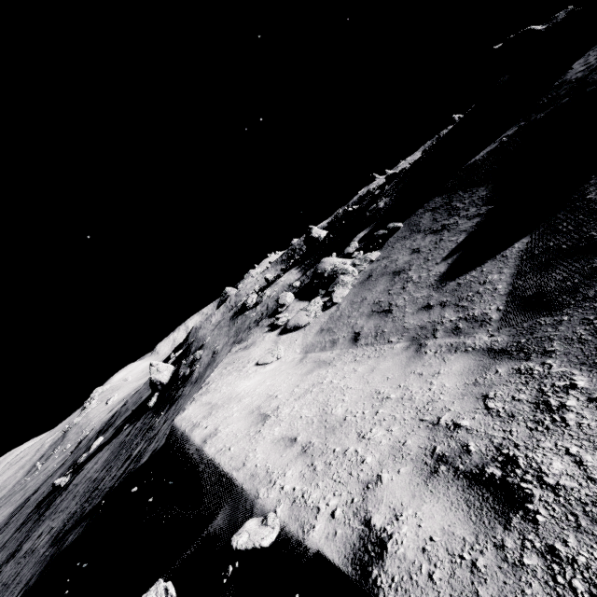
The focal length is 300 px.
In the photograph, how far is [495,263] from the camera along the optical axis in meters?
6.14

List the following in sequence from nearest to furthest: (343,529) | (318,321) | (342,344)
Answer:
(343,529), (342,344), (318,321)

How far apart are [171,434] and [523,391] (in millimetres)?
7095

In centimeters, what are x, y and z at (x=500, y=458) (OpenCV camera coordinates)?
(162, 128, 240)

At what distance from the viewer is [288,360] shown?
9.41m

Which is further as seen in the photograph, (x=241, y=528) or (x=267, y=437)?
(x=267, y=437)

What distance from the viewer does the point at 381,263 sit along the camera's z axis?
1151 centimetres

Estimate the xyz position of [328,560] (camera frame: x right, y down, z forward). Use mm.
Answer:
(240, 2070, 2361)

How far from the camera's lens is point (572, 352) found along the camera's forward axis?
314 cm

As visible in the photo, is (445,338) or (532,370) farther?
(445,338)

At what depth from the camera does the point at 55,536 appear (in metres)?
22.5

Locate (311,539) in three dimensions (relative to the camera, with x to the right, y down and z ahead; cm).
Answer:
(11, 211, 261)

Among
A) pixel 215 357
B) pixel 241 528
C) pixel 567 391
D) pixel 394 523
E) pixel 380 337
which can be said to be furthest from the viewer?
pixel 215 357

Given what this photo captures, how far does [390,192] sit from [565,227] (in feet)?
75.5

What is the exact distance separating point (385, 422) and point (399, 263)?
7272 mm

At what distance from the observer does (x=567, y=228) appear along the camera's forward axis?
5168 mm

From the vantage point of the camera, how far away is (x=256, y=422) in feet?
18.1

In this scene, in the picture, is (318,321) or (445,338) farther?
(318,321)

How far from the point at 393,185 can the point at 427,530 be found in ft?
101

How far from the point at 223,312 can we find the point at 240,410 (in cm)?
6654

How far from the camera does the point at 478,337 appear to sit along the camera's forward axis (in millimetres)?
4734

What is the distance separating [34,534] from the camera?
94.5 feet

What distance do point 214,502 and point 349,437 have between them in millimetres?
2086
